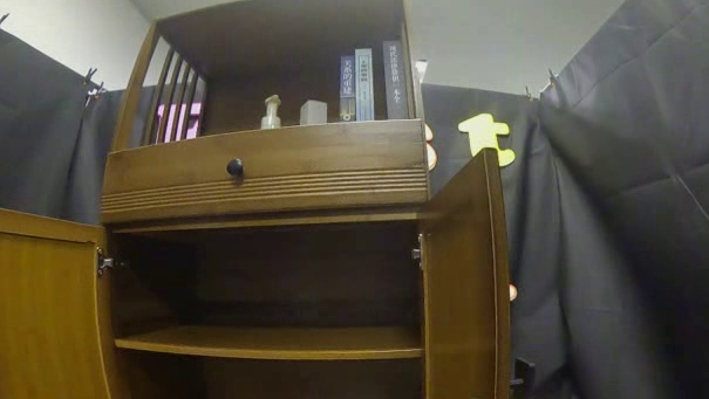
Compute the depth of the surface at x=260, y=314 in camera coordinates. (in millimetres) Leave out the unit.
819
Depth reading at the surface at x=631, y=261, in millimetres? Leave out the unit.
762
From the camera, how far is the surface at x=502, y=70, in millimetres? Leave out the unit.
1556
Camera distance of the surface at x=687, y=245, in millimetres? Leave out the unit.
548
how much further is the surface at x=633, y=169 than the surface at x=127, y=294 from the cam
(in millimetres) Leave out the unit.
166
